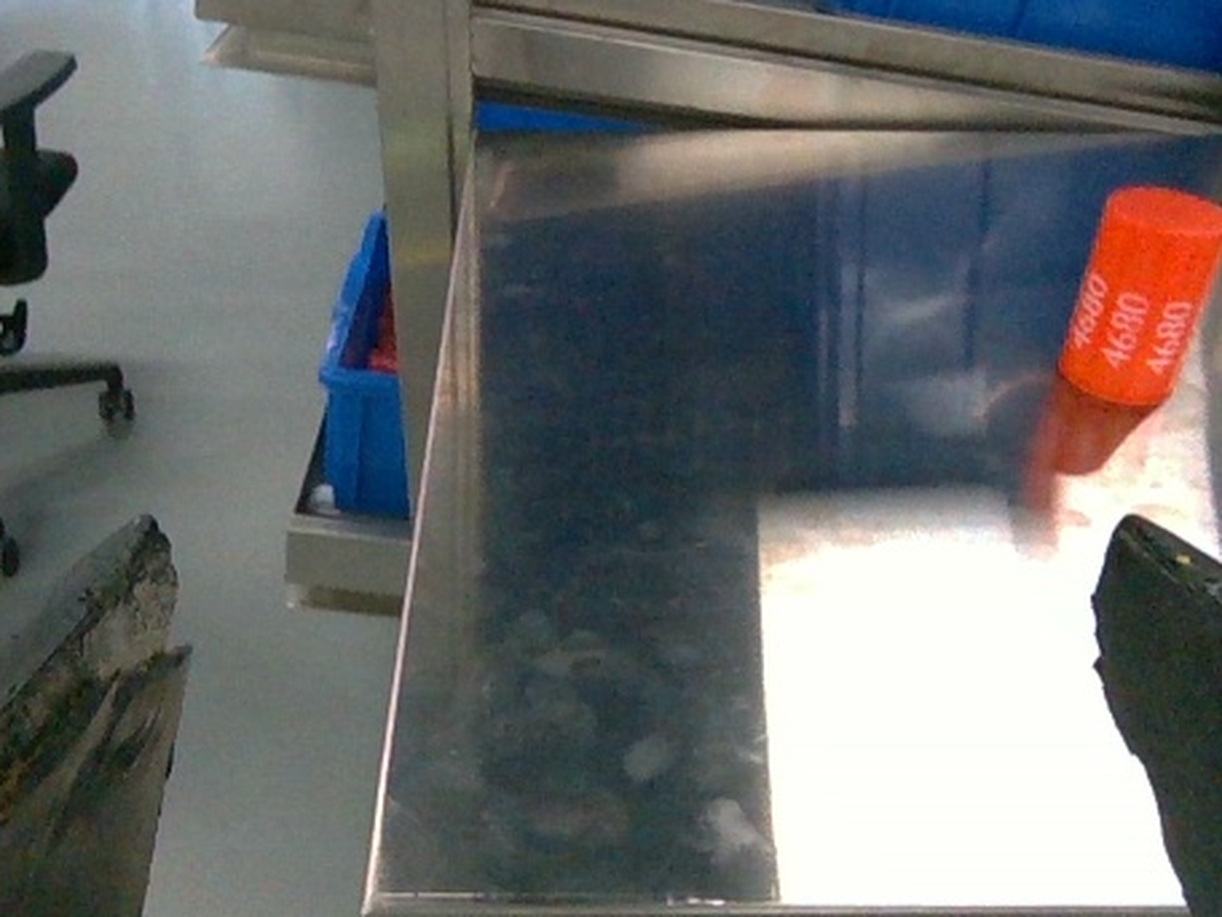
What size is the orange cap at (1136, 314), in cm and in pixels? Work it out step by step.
True size ≈ 9.1 cm
Opposite edges: (1109, 397), (1177, 191)
Apparent size = √((1177 − 1109)² + (397 − 191)²) = 217 px
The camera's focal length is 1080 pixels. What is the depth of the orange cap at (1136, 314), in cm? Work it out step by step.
Distance from the camera = focal length × true size ÷ apparent size = 1080 × 9.1 ÷ 217 = 45.3 cm
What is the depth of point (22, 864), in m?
0.07
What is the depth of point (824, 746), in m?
0.31
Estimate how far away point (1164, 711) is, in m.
0.09
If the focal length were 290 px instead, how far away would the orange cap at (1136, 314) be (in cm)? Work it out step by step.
Distance from the camera = focal length × true size ÷ apparent size = 290 × 9.1 ÷ 217 = 12.2 cm
